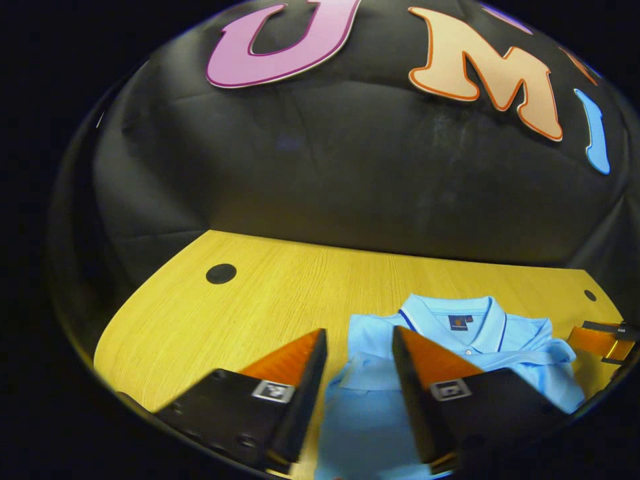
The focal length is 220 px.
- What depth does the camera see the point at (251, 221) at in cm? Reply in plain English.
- About 40.0 cm.
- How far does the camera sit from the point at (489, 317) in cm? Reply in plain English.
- About 21.0 cm from the camera.
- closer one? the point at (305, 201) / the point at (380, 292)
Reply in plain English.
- It's the point at (380, 292).
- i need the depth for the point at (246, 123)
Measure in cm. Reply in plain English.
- The point at (246, 123) sits about 29.2 cm away.
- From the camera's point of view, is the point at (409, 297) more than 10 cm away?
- yes
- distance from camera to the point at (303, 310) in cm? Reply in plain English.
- I'd say 26.5 cm.
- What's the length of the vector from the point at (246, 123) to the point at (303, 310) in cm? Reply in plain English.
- Somewhere around 33.8 cm.
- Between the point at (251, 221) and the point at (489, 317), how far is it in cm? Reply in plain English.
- Around 44.3 cm.
